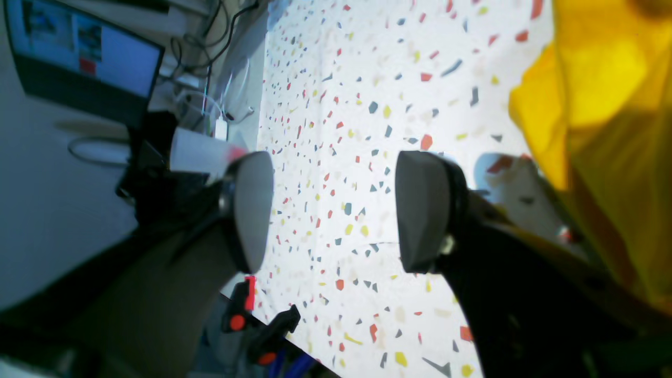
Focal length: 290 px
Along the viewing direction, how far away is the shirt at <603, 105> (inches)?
About 5.8 inches from the camera.
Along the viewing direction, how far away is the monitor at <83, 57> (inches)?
About 30.7 inches from the camera.
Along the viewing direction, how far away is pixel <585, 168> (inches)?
About 5.6 inches from the camera.
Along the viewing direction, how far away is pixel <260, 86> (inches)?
About 22.9 inches from the camera.
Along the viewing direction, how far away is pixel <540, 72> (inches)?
About 6.9 inches from the camera.
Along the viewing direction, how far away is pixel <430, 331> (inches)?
About 8.5 inches from the camera.
